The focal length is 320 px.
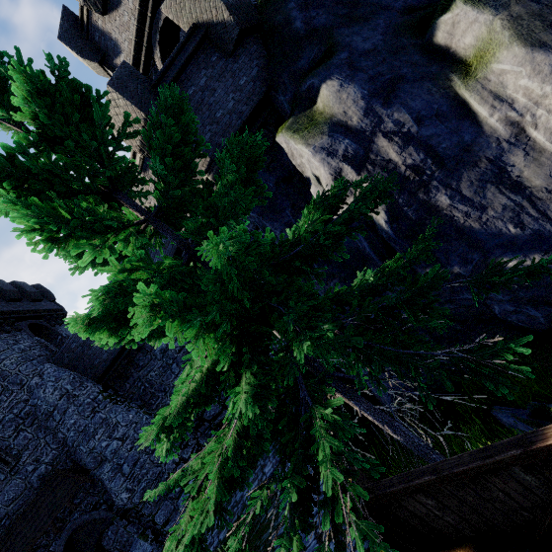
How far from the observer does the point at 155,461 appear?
48.9 feet

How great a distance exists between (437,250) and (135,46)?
1330 cm

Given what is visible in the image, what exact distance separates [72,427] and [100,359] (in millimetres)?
3532

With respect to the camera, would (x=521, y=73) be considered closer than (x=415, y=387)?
Yes

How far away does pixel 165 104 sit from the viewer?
4.22 meters

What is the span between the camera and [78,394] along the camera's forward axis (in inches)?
599

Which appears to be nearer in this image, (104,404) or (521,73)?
(521,73)

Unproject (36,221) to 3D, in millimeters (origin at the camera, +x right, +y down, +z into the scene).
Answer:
(-2757, -621, 3610)

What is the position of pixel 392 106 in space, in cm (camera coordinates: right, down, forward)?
(246, -358, 677)

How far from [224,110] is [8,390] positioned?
16232 mm

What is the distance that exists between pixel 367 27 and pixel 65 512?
22274 mm

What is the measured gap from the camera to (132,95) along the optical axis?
825 centimetres

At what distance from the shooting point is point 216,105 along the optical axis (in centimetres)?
893

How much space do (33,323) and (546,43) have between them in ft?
83.6

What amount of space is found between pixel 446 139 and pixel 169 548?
8.01m

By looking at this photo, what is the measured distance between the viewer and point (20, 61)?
4.32 m

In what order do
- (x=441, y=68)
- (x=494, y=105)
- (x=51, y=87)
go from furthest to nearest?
(x=441, y=68) → (x=494, y=105) → (x=51, y=87)

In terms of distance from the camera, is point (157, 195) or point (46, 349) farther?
point (46, 349)

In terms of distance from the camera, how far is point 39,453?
1482cm

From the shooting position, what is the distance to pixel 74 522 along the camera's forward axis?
14.8m

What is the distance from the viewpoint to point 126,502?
14782 mm

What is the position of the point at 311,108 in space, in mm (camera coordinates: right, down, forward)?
(874, -4138, 7891)

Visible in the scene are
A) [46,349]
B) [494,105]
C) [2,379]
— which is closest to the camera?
[494,105]
